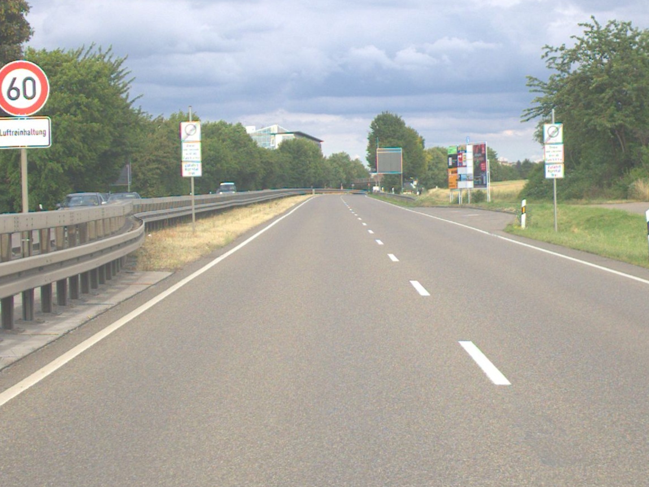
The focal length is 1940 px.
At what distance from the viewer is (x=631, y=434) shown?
11762 mm

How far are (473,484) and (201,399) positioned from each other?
4090mm

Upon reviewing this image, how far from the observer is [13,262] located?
19.6 meters

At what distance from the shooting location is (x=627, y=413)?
12.8 m

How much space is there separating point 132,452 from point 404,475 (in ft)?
5.57

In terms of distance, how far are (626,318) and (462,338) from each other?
3.21 meters

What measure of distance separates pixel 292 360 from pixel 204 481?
664 cm

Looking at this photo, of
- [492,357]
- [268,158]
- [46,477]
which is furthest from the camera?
[268,158]

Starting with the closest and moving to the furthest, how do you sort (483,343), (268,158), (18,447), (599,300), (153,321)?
(18,447)
(483,343)
(153,321)
(599,300)
(268,158)

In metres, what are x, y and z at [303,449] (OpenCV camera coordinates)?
(-0.12, 1.16, 11.05)

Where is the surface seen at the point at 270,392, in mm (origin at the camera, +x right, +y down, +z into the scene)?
(-389, 1073, 14043)

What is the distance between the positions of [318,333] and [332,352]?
87.0 inches

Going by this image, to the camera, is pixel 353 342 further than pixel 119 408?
Yes

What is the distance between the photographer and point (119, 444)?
11212 millimetres

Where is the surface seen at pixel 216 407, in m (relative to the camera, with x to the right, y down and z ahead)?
(-0.73, 1.10, 13.09)

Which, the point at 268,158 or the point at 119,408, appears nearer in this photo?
the point at 119,408

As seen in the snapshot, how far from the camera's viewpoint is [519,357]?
16.8m

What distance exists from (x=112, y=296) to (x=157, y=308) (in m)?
2.54

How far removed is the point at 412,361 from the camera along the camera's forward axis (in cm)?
1643

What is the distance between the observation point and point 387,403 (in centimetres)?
1344

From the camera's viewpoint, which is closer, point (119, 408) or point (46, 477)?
point (46, 477)

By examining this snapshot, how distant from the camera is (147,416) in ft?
41.5

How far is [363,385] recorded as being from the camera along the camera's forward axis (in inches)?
572
